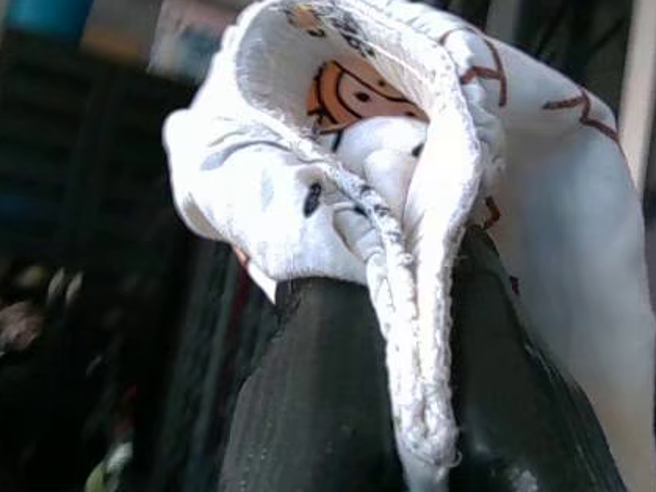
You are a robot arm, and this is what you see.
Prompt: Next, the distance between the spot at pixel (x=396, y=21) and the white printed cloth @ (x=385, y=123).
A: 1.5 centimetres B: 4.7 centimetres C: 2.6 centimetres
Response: A

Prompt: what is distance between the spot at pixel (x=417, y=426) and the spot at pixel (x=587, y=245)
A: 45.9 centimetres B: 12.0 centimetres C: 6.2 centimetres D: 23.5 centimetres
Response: C

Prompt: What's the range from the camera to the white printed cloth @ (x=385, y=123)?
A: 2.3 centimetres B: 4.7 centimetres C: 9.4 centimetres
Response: C

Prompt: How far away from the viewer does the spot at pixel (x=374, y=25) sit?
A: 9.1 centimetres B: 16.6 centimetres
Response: A

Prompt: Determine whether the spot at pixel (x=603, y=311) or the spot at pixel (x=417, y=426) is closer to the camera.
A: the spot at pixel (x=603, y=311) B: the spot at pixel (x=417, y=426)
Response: B

